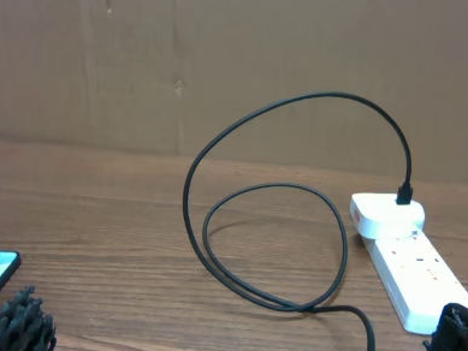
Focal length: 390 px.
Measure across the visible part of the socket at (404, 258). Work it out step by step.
True size ≈ 6.7 cm
Edge pixels: (376, 272), (433, 244)
Size in pixels = √((433 − 376)² + (272 − 244)²) = 64 px
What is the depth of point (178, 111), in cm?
61.6
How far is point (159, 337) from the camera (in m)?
0.31
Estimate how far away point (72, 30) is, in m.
0.58
